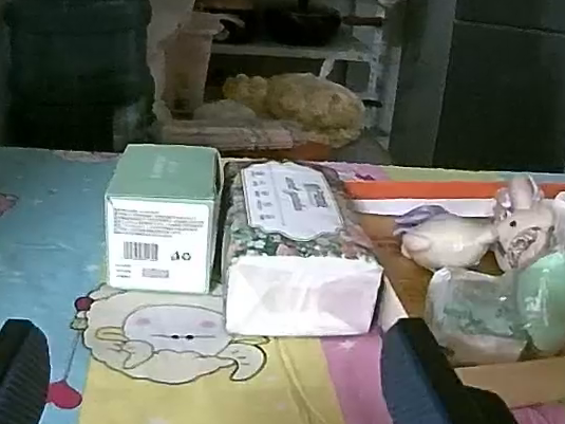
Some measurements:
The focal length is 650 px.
| the box near <164, 191> grip opening | 0.066 m |
| the box near <164, 191>–the plush bunny near <522, 225> distance | 0.238 m |
| viewer distance to the box near <164, 191> | 0.385 m |
